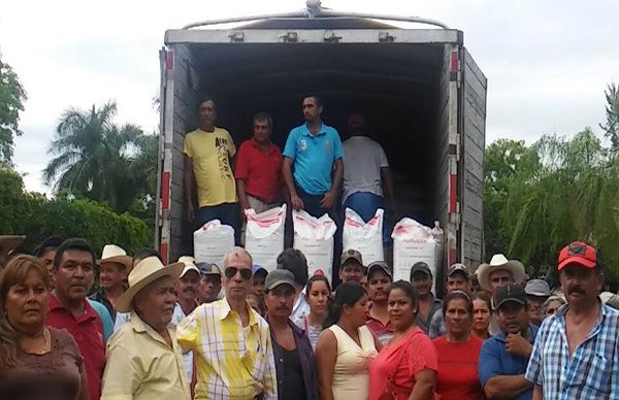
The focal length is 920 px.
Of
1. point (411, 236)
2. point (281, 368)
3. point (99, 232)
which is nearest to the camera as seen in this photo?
point (281, 368)

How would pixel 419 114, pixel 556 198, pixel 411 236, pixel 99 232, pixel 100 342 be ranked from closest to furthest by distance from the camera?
pixel 100 342 → pixel 411 236 → pixel 419 114 → pixel 556 198 → pixel 99 232

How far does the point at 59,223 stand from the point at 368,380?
24.1 metres

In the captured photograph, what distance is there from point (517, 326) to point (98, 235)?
1070 inches

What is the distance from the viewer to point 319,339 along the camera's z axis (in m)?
4.75

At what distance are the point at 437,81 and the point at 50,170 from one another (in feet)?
145

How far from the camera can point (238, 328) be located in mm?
4406

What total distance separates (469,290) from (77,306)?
286cm

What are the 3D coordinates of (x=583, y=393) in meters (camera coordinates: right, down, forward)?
(1.08, 0.77, 3.63)

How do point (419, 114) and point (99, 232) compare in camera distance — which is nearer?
point (419, 114)

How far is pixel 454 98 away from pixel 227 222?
2.00 metres

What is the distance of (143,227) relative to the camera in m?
36.6

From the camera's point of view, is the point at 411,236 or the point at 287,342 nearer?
the point at 287,342

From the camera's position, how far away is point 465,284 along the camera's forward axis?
19.0 feet

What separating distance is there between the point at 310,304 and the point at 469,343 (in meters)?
1.05

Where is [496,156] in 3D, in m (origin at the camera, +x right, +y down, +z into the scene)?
(11.44, -2.68, 56.12)

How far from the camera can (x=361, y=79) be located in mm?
8922

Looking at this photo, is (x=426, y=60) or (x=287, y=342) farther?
(x=426, y=60)

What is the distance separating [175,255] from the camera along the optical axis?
686 cm

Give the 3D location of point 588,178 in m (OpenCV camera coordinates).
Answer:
(6.44, -0.49, 21.22)

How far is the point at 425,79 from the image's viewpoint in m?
8.30

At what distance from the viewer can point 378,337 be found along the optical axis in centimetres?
509

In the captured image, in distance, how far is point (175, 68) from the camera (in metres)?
6.86
